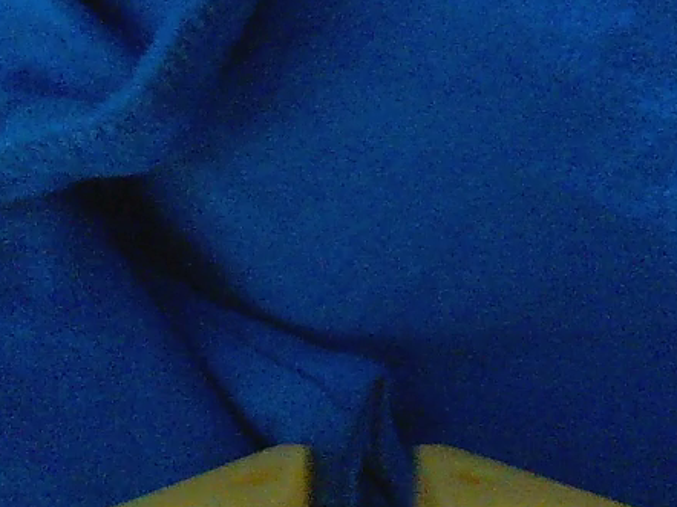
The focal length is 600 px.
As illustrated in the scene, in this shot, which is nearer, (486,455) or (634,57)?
(634,57)

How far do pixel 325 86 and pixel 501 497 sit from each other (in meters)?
0.064

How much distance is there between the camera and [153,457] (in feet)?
0.304

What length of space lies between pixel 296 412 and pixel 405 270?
0.092 feet

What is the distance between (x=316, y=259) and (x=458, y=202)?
0.083 feet

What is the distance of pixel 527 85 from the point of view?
0.277 feet

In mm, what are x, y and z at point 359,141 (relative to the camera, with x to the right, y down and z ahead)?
(3, -18, 95)

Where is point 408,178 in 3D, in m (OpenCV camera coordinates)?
(0.011, -0.012, 0.094)

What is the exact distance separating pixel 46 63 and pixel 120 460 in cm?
6.1

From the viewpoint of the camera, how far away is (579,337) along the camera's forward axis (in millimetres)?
90

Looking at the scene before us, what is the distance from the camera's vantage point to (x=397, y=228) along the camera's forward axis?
0.096 metres

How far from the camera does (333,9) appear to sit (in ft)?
0.302

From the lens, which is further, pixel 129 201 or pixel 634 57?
pixel 129 201

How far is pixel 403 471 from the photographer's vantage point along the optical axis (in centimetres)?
9.3

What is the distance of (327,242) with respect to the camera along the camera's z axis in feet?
0.327

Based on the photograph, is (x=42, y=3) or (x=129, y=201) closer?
(x=42, y=3)

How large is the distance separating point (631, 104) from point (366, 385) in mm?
55

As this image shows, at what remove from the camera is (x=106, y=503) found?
3.59 inches

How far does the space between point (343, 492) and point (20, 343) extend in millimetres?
55

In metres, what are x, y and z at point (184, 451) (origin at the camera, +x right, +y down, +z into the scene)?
(-0.024, 0.031, 0.093)

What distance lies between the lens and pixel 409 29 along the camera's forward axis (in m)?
0.089
